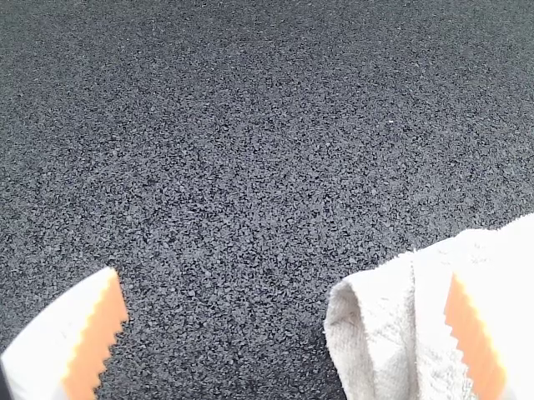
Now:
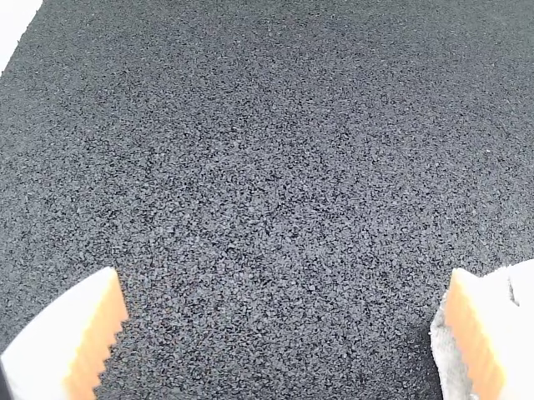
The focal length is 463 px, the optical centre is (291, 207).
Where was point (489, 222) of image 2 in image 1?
[393, 200]
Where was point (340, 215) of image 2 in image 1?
[218, 213]
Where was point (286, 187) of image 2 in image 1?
[163, 190]
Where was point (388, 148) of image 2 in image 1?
[271, 134]
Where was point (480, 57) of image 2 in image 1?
[384, 21]
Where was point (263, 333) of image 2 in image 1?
[146, 344]
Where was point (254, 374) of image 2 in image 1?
[142, 386]
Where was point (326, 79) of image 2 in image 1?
[207, 71]
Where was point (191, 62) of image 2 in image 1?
[77, 75]
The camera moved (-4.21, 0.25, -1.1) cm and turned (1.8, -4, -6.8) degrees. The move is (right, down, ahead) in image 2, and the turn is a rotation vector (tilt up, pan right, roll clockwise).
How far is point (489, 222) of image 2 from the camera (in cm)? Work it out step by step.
In image 1: (393, 200)
Lens distortion: too large to triangulate
Depth by eye ≈ 22.5 cm
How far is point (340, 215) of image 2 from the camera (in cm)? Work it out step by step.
In image 1: (218, 213)
Lens distortion: small
Corrected for the turn = (218, 213) rotated by (-1.8, 4, 6.8) degrees = (250, 221)
Shift in x = 250 − 340 = -90 px
Pixels from centre = 250 − 291 = -41 px
Depth = (focal length × move right − pixels from centre × move ahead) / shift = (463 × (-4.21) − (-41) × (-1.1)) / (-90) = (-1949.23 − 45.1) / (-90) = -1994.33 / (-90) = 22.2 cm
